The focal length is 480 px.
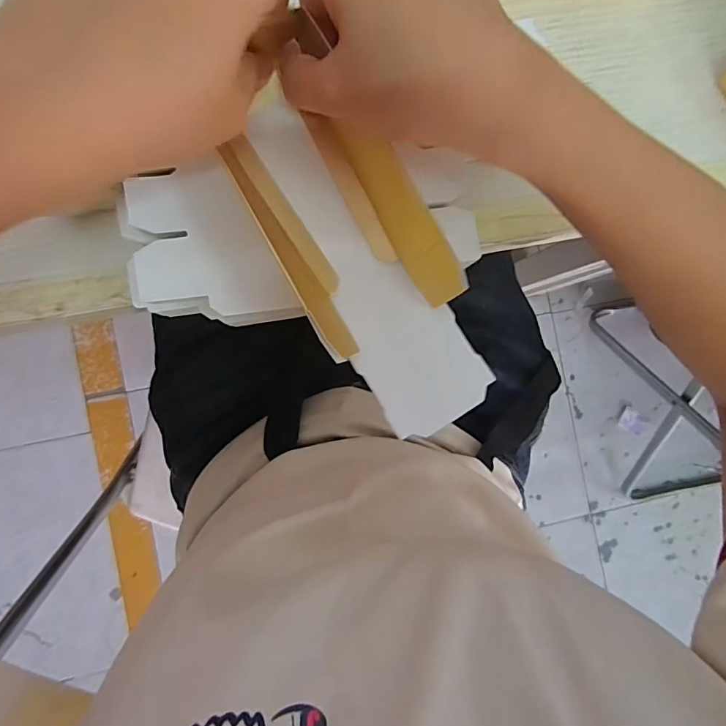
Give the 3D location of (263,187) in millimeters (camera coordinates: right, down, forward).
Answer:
(-45, -80, 217)

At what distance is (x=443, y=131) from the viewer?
170 millimetres

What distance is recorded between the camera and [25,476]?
90.4 cm

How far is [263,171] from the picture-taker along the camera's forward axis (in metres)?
0.218

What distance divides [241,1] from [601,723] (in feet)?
0.919

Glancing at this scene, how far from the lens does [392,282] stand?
0.223 m

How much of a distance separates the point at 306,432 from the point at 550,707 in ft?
0.733

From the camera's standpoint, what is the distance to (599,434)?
1.060 m

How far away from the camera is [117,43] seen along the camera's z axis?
135mm

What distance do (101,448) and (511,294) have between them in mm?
839

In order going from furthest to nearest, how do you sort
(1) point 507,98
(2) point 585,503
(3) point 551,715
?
1. (2) point 585,503
2. (3) point 551,715
3. (1) point 507,98

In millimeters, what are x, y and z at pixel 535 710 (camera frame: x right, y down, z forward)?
(65, 131, 178)

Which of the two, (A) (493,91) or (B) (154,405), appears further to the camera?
(B) (154,405)

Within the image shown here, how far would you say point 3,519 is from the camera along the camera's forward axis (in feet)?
2.960

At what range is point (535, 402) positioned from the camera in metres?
0.451

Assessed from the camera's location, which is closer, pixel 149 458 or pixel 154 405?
pixel 154 405

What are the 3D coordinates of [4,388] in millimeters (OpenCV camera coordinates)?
(-680, 48, 903)

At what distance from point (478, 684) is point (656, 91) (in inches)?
13.43

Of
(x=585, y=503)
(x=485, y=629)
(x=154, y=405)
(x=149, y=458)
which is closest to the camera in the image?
(x=485, y=629)

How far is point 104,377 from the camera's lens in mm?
949

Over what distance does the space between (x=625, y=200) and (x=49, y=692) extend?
17.88 inches

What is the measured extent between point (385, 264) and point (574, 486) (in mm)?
994

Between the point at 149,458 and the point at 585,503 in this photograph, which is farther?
the point at 585,503
